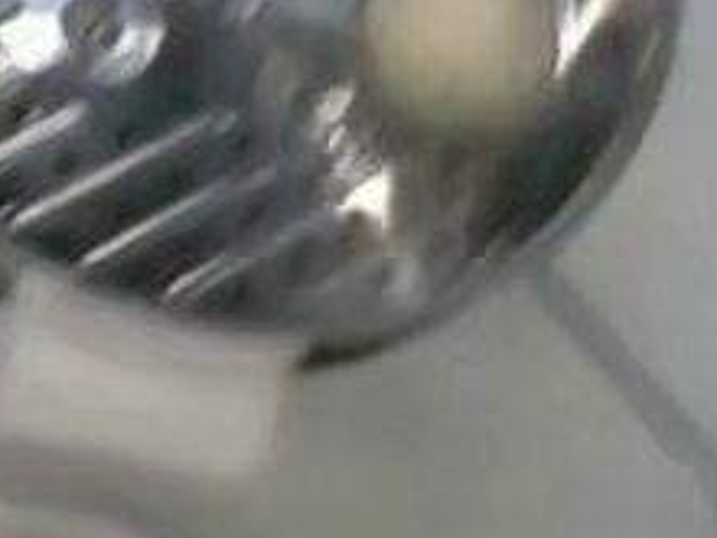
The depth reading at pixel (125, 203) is 391 millimeters.
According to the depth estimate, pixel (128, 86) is 399 millimeters from the camera.
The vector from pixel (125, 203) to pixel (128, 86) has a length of 44 millimeters.
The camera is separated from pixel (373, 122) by 413 millimeters.
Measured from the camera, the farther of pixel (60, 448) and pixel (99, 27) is pixel (60, 448).
